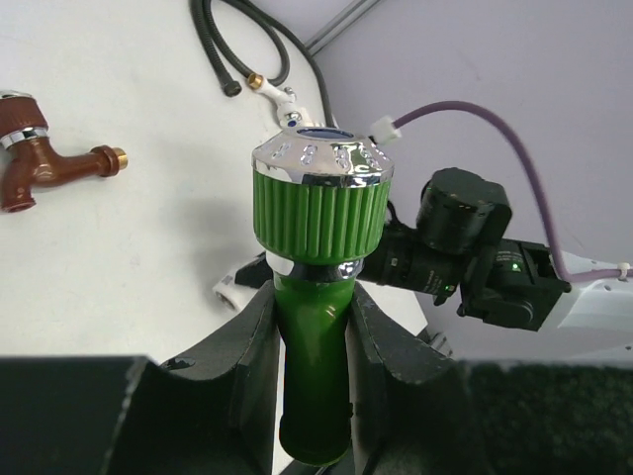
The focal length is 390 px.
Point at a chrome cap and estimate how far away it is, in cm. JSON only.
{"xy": [302, 155], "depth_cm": 9.5}
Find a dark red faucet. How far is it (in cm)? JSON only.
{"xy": [36, 165], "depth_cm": 28.0}
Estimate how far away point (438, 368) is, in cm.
7.0
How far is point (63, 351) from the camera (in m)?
0.267
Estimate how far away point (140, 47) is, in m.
0.453
